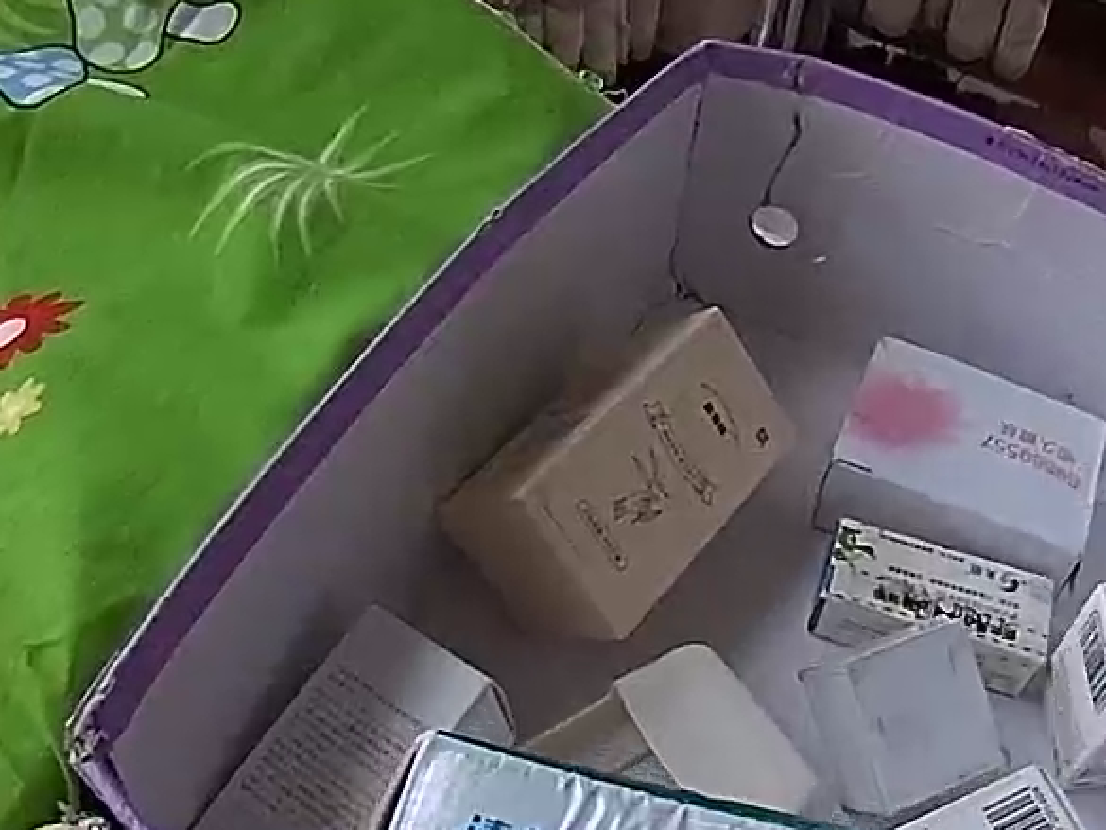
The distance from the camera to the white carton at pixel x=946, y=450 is 378 mm.
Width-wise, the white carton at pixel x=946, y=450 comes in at 88 mm.
